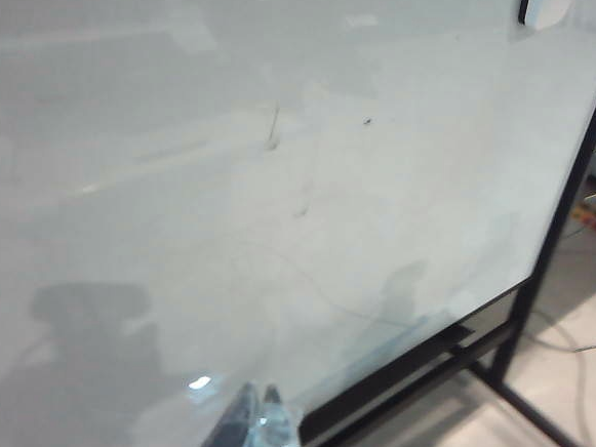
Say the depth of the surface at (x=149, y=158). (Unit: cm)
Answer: 37.9 centimetres
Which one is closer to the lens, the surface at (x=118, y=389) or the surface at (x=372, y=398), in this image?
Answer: the surface at (x=118, y=389)
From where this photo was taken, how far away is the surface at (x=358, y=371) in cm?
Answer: 74.3 centimetres
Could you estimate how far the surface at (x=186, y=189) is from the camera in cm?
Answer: 41.0 centimetres
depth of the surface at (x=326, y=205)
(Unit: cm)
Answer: 52.2 centimetres
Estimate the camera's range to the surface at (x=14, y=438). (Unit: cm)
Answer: 42.7 centimetres
